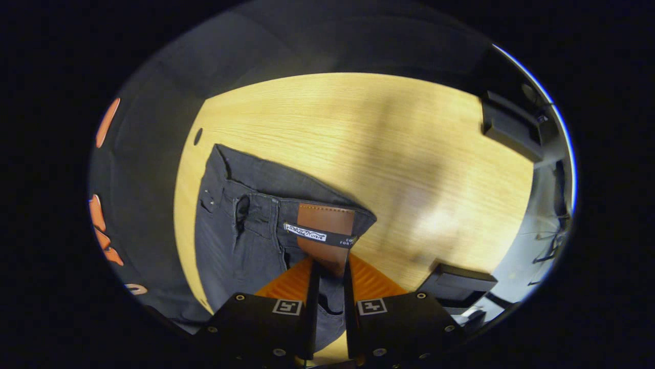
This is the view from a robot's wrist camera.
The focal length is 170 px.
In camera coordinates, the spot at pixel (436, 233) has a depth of 4.5 inches.
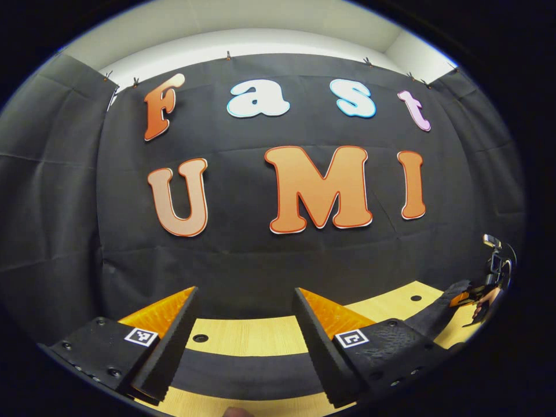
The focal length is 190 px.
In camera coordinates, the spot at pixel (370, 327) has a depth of 2.7 inches.
